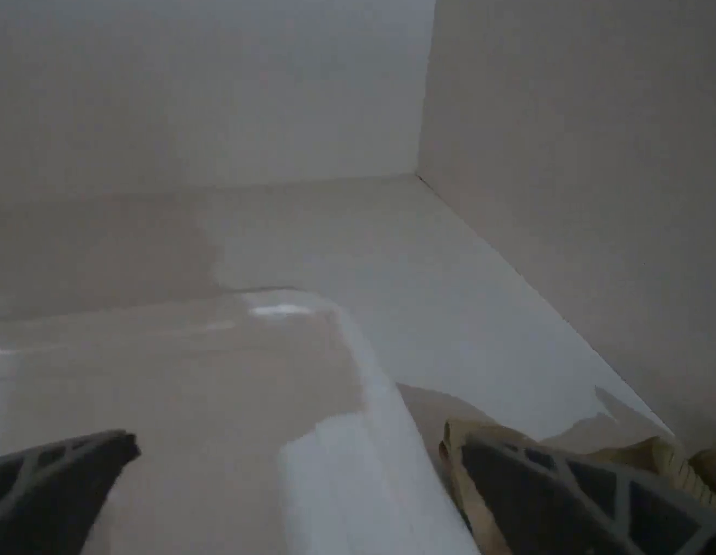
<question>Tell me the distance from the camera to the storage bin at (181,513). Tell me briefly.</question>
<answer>Somewhere near 205 millimetres.</answer>
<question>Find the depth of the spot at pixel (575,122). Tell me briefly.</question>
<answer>The spot at pixel (575,122) sits about 330 millimetres away.</answer>
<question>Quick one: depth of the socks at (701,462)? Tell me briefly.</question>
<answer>234 millimetres from the camera.</answer>
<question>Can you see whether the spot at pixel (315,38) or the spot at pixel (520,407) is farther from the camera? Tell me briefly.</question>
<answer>the spot at pixel (315,38)</answer>
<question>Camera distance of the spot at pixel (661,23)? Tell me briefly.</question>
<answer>The spot at pixel (661,23) sits about 255 millimetres away.</answer>
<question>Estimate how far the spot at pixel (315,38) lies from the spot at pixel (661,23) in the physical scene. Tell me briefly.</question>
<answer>I get 296 millimetres.</answer>
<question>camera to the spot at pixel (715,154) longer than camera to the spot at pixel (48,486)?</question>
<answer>Yes</answer>
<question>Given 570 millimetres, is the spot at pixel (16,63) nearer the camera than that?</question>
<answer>Yes</answer>
